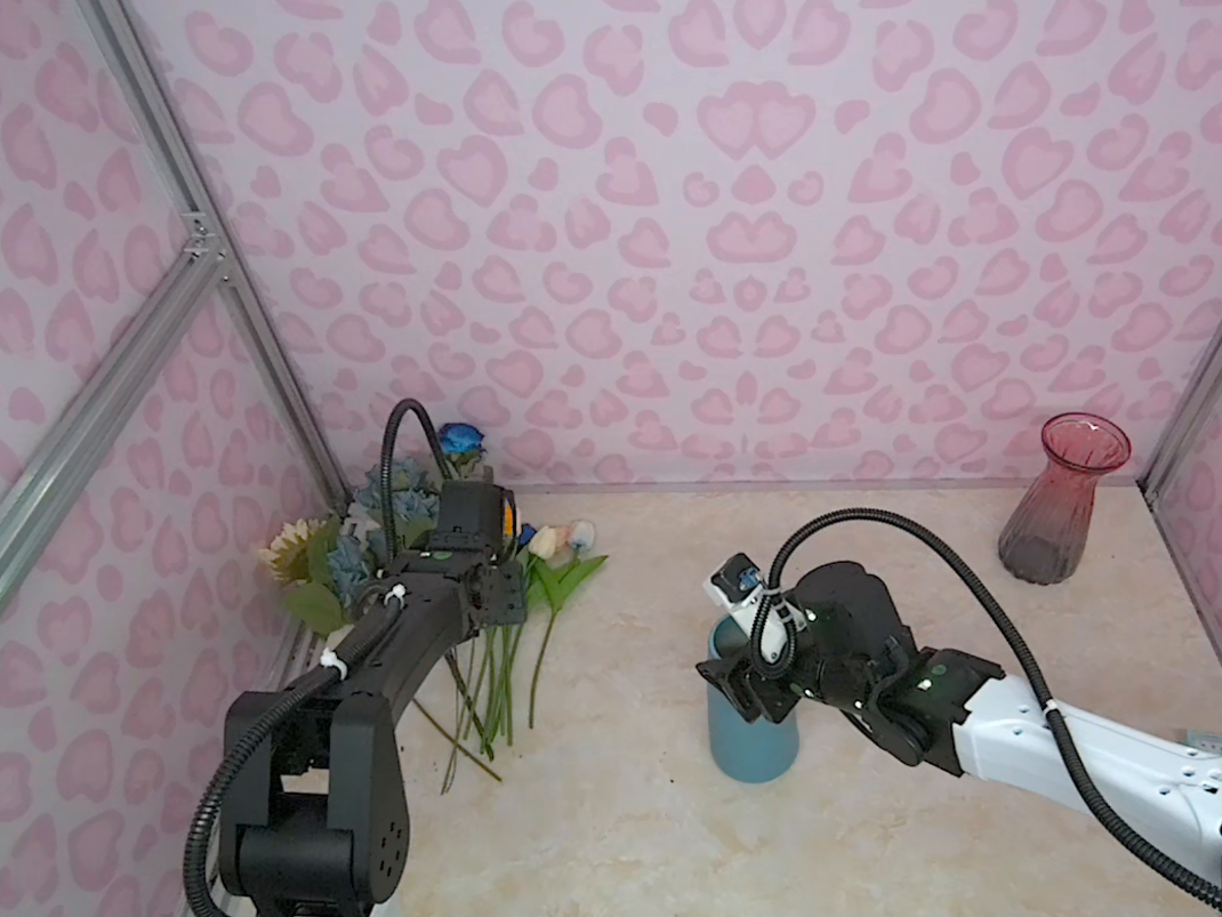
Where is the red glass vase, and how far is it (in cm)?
(1043, 536), 106.2 cm
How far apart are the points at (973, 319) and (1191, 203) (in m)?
0.26
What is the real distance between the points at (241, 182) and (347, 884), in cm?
78.1
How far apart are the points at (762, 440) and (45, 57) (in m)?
0.84
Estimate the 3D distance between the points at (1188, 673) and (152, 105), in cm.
128.4
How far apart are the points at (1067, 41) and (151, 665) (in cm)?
110.0
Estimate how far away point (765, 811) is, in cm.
92.3
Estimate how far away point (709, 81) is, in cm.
85.6
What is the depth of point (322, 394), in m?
1.14
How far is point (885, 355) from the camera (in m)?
1.10
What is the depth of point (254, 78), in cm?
83.9
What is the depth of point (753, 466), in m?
1.24
